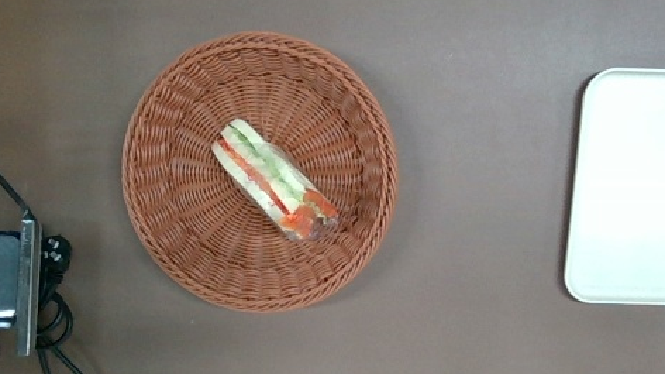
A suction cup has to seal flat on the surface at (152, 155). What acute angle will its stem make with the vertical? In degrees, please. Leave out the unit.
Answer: 49
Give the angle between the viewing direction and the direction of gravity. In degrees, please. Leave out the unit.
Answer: 5
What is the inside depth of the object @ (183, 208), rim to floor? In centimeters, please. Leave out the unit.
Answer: 4.2
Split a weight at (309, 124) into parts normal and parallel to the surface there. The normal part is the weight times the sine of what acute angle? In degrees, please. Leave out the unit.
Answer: 89
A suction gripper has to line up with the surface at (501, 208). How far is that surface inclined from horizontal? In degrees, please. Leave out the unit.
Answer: 0
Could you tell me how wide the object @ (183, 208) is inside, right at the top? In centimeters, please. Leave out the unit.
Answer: 27.2
